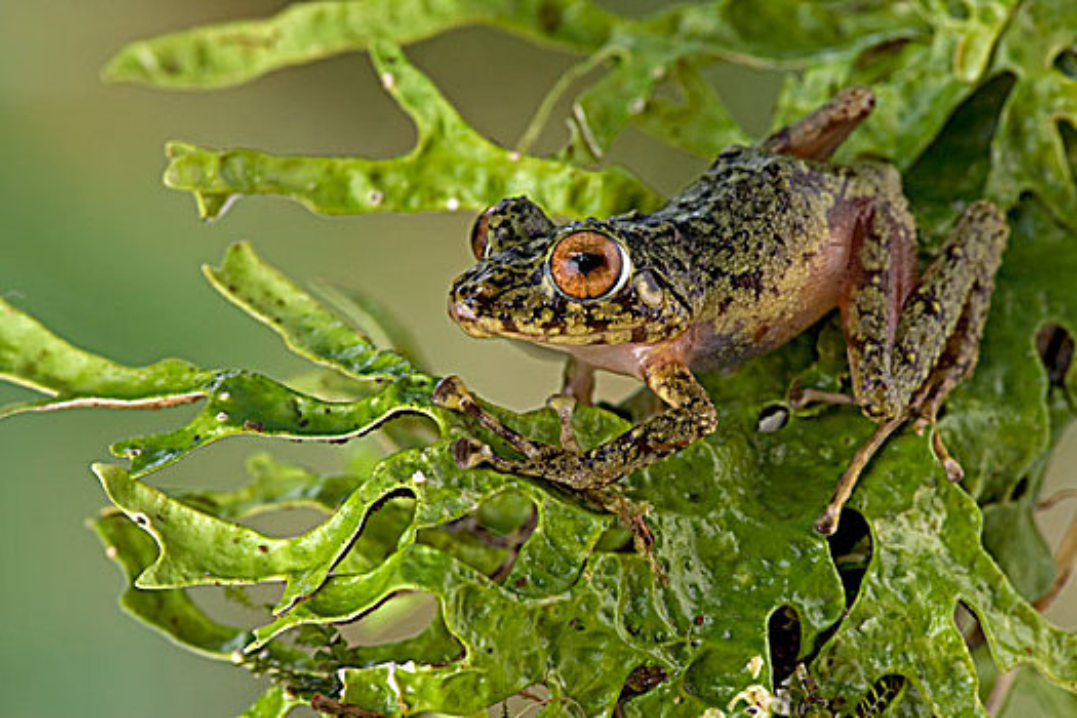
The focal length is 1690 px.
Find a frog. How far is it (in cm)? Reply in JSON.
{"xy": [731, 300], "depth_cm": 8.3}
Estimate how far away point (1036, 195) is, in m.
0.09
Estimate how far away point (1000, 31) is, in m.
0.09
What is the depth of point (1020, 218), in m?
0.09
